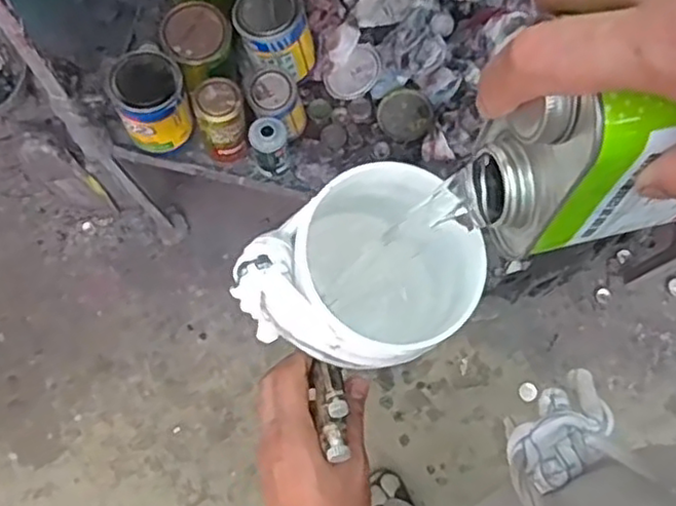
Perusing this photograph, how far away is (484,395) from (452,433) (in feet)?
0.335

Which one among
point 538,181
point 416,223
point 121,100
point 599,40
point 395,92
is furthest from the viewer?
point 395,92

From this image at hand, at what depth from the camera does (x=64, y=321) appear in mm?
1438

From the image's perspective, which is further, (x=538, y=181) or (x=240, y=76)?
(x=240, y=76)

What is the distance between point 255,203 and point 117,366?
0.444 m

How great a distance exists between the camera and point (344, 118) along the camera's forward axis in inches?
43.85

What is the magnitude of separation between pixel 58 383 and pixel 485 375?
0.881m

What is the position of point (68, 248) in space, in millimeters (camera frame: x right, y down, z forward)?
(-579, -8, 1474)

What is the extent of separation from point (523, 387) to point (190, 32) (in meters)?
0.929

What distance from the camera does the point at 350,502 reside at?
18.46 inches

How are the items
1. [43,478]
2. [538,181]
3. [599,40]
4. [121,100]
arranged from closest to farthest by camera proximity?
1. [599,40]
2. [538,181]
3. [121,100]
4. [43,478]

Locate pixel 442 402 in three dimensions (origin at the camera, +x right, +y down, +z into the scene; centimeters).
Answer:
(21.1, 30.5, 139.9)

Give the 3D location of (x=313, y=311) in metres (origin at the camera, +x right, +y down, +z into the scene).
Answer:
(-0.011, 0.028, 0.323)

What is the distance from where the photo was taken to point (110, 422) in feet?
4.531

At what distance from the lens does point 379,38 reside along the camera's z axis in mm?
1159

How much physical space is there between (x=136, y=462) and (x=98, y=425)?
0.362 ft

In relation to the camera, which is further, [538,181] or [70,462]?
[70,462]

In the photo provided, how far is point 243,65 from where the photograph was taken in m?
1.118

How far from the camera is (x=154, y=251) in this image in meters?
1.470

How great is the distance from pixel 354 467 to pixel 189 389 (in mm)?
1007

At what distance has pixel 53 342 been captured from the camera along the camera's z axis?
1.429 metres

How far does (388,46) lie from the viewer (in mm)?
1130
